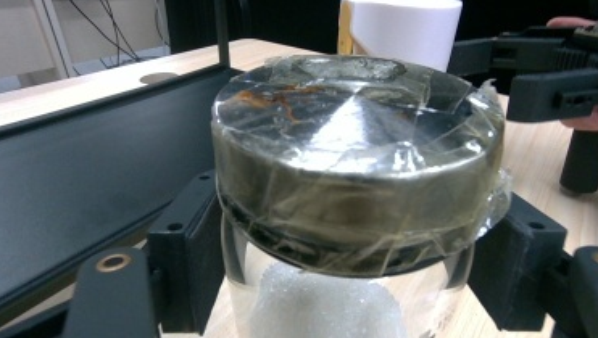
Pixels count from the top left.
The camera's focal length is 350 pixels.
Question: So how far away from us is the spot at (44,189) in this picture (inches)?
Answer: Estimated at 10.4 in.

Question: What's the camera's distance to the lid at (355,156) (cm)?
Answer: Depth: 5.4 cm.

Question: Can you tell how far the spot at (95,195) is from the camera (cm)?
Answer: 25.8 cm.

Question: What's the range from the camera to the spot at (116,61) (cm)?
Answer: Somewhere near 161.0 cm.

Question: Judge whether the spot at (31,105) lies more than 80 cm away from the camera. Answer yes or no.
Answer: No

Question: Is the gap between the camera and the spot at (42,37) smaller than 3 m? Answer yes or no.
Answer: Yes

